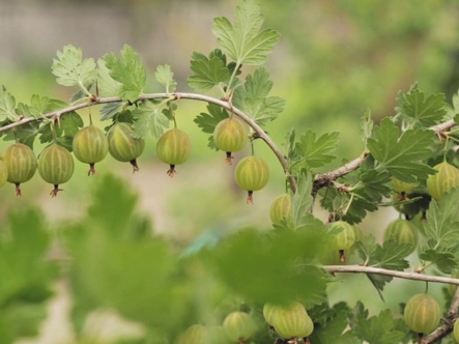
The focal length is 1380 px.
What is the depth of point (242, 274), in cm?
38.8
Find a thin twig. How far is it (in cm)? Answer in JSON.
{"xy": [439, 280], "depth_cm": 66.3}
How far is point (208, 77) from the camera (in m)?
0.706
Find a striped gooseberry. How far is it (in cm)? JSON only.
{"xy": [55, 166], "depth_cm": 68.9}
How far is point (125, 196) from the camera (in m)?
0.406
